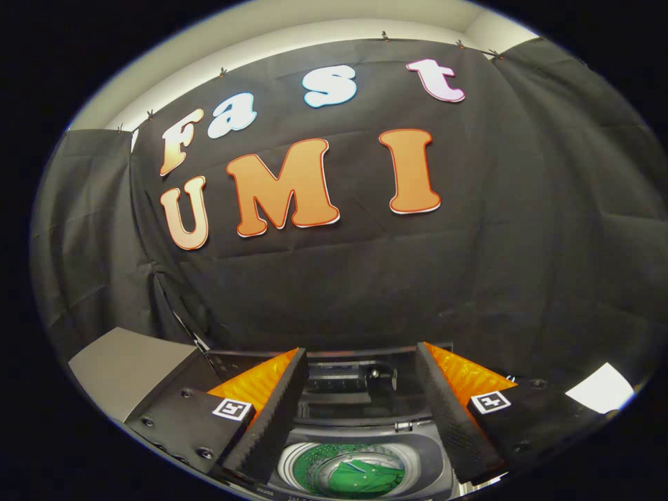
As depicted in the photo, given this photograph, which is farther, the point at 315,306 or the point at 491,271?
the point at 315,306

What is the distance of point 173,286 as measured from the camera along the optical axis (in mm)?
1052

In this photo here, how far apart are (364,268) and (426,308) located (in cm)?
28.0

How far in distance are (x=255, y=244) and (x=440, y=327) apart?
0.772m

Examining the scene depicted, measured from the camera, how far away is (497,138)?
0.556 meters

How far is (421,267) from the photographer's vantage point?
2.294 feet

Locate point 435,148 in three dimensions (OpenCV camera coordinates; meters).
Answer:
(0.317, -0.384, 0.616)

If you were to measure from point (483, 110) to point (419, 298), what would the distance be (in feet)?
2.796

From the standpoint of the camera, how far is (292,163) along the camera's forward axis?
710 millimetres

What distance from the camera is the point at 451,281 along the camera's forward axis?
69.2 cm

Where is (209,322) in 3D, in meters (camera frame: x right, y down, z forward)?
(-0.732, 0.458, 1.114)

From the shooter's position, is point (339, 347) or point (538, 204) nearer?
point (538, 204)

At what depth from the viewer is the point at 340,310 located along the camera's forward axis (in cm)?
79.7

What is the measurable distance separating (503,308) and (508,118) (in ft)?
2.812

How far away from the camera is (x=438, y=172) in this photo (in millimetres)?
629

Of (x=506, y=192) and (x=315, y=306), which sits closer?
(x=506, y=192)

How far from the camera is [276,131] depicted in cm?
71.0

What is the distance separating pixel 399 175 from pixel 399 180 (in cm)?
1.8

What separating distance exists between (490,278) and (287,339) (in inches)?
34.34

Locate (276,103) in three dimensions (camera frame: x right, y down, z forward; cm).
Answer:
(-24.5, -66.1, 69.7)

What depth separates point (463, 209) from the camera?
0.636 meters
